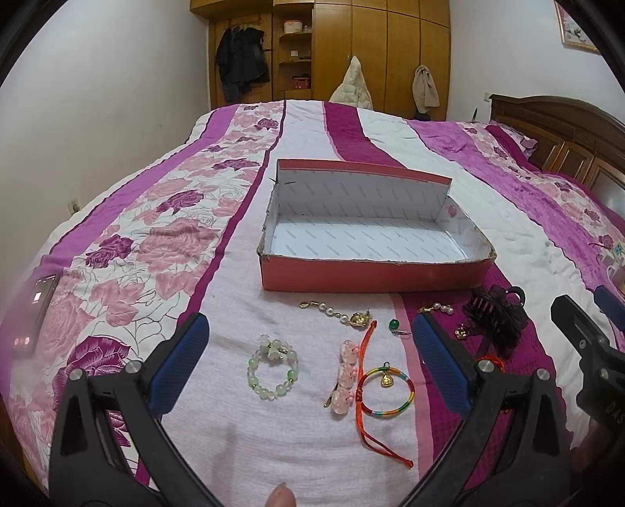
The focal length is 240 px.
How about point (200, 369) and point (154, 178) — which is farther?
point (154, 178)

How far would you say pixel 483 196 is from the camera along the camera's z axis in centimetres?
48.4

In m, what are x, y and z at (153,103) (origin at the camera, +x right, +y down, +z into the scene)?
(-1.389, -1.304, 1.525)

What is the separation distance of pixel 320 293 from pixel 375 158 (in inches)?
21.81

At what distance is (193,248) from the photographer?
0.29 m

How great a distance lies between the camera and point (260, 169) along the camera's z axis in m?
0.52

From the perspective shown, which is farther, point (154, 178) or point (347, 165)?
point (154, 178)

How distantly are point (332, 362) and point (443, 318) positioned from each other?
126 millimetres

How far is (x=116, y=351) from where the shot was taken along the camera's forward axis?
15.8 cm

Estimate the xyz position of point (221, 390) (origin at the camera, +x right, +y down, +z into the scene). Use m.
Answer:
(-0.066, 0.109, 0.152)

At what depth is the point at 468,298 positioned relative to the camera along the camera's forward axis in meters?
0.23

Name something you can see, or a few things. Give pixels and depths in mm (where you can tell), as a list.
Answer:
- box [371,279]: 223 mm
- pink clip [346,376]: 161 mm
- green bead bracelet [272,372]
- bed [116,249]: 283 mm
- pearl chain [337,314]
- rainbow bracelet [386,392]

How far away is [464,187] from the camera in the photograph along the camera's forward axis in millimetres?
523

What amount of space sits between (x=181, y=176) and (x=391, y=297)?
0.53m

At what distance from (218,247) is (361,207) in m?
0.22

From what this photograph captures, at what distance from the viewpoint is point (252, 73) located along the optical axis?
2.26m

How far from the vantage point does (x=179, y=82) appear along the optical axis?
5.955ft

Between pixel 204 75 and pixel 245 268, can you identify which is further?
pixel 204 75
